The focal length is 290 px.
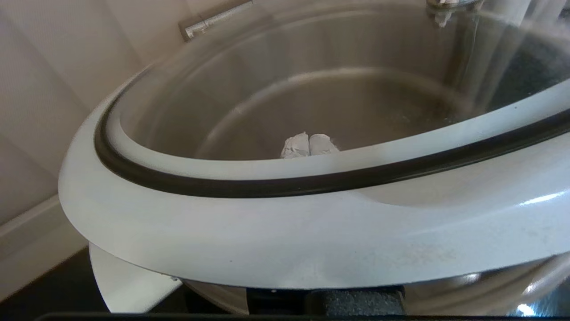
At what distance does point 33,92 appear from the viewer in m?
0.28

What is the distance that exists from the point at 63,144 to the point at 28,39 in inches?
4.27

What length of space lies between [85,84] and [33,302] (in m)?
0.22

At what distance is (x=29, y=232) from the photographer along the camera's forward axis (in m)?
0.31

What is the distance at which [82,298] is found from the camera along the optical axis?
0.872ft

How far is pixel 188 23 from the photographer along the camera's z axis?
31.1 cm

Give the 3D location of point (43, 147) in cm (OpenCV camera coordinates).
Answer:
(-26.1, -1.9, 31.0)

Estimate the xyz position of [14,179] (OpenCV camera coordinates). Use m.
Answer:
(-0.289, 0.015, 0.307)

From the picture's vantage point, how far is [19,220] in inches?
12.39

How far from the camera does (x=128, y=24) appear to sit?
0.30m

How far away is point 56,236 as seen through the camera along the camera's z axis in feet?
1.03

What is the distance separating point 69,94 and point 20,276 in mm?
193

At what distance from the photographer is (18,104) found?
281mm

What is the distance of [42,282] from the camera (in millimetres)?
291

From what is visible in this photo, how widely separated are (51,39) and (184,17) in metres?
0.13

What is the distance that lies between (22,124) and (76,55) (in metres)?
0.09

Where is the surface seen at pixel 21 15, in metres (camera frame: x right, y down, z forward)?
(-0.233, -0.132, 0.255)

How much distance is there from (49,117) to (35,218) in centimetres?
11.3
